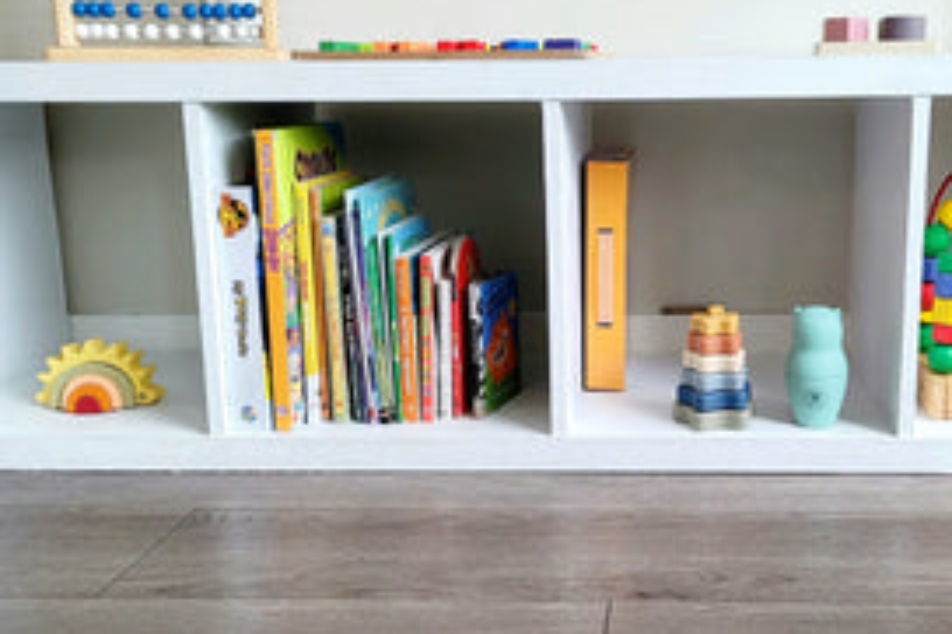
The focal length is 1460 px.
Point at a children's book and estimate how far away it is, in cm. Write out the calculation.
Pixel: (281, 250)
Edges: (278, 429), (295, 124)
Size in the image = √((295 - 278)² + (429 - 124)²) = 305 px
Physical size ≈ 28.4 cm
Distance = focal length · physical size / size in the image = 1460 · 28.4 / 305 = 135.9 cm
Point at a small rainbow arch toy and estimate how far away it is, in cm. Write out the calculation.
Pixel: (96, 380)
Edges: (40, 380), (152, 376)
Size in the image = √((152 - 40)² + (380 - 376)²) = 112 px
Physical size ≈ 11.1 cm
Distance = focal length · physical size / size in the image = 1460 · 11.1 / 112 = 144.7 cm
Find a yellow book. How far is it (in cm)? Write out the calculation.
Pixel: (607, 267)
Edges: (603, 390), (607, 152)
Size in the image = √((607 - 603)² + (390 - 152)²) = 238 px
Physical size ≈ 24.0 cm
Distance = focal length · physical size / size in the image = 1460 · 24.0 / 238 = 147.2 cm
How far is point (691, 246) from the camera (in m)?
1.680
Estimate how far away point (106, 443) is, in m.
1.360
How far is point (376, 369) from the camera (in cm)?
139.3
